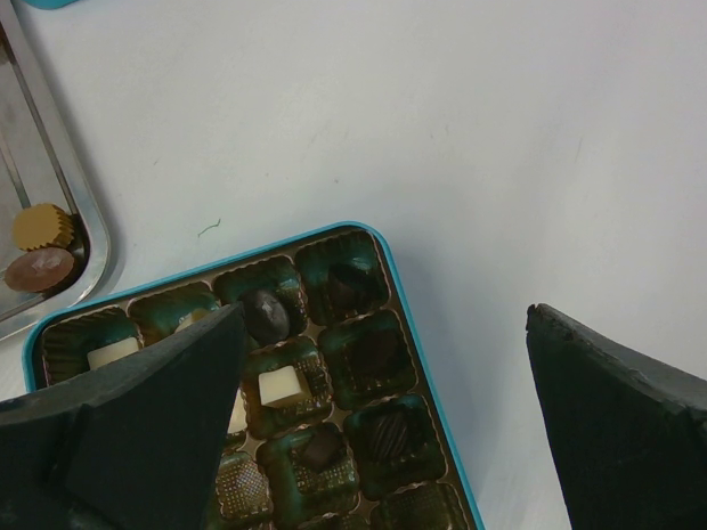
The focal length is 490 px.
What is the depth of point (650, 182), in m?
0.319
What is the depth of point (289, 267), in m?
0.258
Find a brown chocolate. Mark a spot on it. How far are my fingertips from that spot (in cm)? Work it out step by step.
Where the fingertips would meet: at (384, 313), depth ~ 15.0 cm
Brown chocolate: at (38, 272), depth ~ 28.2 cm
Forward = object depth - fingertip depth = 28.2 - 15.0 = 13.2 cm
Right of the fingertips ~ -20.1 cm
Down from the fingertips ~ -0.8 cm
Total distance = sqrt(forward**2 + right**2 + down**2) = sqrt(13.2**2 + (-20.1)**2 + (-0.8)**2) = 24.1 cm
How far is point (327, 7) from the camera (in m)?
0.345
